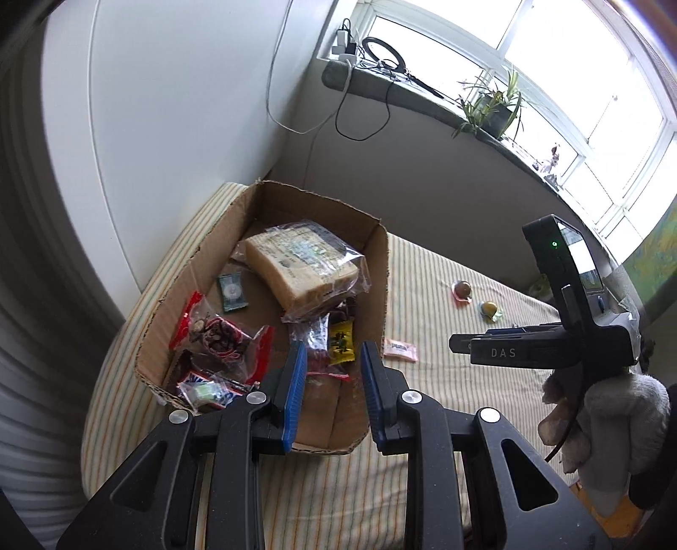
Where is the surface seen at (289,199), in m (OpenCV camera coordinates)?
(-0.054, -0.100, 0.302)

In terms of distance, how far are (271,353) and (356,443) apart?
109 mm

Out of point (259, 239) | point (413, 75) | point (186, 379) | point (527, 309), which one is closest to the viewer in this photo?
point (186, 379)

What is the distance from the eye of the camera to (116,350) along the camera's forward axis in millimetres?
176

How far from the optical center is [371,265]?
295 millimetres

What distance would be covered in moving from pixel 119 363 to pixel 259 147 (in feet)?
1.483

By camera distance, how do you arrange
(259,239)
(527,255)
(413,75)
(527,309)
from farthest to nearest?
(413,75), (527,255), (527,309), (259,239)

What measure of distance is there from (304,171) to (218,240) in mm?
556

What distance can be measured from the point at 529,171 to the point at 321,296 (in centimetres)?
78.7

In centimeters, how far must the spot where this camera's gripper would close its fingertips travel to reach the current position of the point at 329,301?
9.9

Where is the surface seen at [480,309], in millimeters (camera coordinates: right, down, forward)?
(233, 44, 367)

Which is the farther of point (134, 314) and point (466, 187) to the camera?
point (466, 187)

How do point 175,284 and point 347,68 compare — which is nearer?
point 175,284

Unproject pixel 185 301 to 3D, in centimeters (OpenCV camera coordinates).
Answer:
(-12.6, 1.7, 19.7)

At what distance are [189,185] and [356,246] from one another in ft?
0.740

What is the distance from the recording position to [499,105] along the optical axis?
1.606 feet

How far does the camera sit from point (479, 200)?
68.8cm

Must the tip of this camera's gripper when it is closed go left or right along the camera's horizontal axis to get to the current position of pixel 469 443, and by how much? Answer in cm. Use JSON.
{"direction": "right", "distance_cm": 4.2}

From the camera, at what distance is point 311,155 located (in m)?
0.674

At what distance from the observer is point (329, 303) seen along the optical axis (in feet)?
0.760

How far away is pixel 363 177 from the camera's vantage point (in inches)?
27.83

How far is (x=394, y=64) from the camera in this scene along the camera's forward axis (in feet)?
2.869

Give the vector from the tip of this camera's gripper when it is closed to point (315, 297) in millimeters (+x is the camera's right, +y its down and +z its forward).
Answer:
(-14, -22, 83)

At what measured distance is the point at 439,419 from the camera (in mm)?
63

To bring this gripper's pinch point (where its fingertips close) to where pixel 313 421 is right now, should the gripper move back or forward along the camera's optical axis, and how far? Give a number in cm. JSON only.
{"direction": "forward", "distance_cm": 6.8}

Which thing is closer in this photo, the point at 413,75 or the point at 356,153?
the point at 356,153

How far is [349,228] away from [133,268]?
0.827ft
